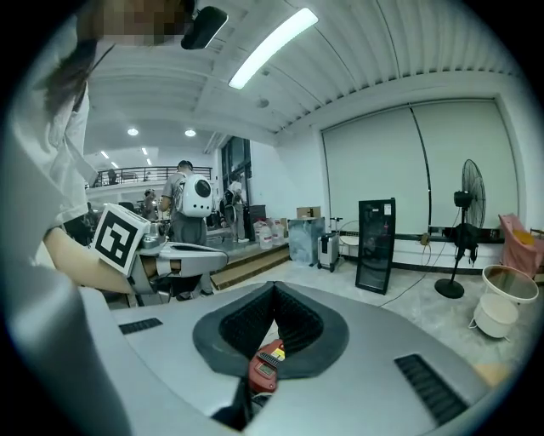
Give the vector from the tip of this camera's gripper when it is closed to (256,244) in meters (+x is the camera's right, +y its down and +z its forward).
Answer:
(-0.410, 0.509, 2.727)

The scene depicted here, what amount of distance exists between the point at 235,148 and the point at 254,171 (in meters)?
2.796

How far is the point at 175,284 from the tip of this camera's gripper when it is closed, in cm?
17.2

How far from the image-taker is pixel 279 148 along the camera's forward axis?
10.145ft

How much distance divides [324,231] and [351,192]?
89.7 centimetres

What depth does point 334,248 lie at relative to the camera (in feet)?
6.194

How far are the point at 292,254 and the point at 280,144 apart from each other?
106.81 inches

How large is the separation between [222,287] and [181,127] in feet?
23.000

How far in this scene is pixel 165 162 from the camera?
5315 millimetres

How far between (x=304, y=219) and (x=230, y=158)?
18.889 ft

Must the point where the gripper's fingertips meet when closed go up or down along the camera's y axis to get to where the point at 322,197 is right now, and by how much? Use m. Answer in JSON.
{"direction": "up", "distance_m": 0.491}

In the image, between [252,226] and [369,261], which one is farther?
[252,226]

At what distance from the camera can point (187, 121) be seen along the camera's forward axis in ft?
5.510

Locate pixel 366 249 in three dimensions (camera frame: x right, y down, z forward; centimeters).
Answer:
(104.0, 32.9, 124.8)

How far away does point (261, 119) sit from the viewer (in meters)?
2.375

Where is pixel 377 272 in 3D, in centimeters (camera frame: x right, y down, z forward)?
(116.3, 59.8, 115.4)

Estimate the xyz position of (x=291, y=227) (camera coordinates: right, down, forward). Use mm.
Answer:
(322, 147, 2368)

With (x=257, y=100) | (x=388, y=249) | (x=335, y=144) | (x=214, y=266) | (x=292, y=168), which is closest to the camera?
(x=214, y=266)

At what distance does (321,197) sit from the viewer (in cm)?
245.9

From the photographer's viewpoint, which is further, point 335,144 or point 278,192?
point 278,192

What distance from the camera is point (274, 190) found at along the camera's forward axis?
11.248 ft

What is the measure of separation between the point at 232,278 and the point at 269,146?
341.7 centimetres

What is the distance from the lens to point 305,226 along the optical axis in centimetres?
213.1

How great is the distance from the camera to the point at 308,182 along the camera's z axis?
2.620 meters

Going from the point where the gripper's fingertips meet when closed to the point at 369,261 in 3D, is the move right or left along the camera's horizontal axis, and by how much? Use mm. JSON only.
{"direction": "right", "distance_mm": 1084}

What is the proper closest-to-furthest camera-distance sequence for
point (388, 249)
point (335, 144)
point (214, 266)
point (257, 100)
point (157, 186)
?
point (214, 266)
point (388, 249)
point (257, 100)
point (335, 144)
point (157, 186)

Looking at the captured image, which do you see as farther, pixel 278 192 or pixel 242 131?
pixel 278 192
